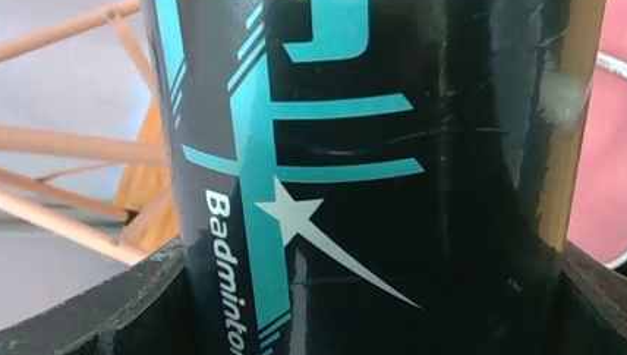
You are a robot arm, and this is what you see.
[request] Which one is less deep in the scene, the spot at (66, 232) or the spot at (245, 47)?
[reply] The spot at (245, 47)
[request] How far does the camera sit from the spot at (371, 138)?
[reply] ~7.6 cm
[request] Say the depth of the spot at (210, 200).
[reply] ~8.8 cm
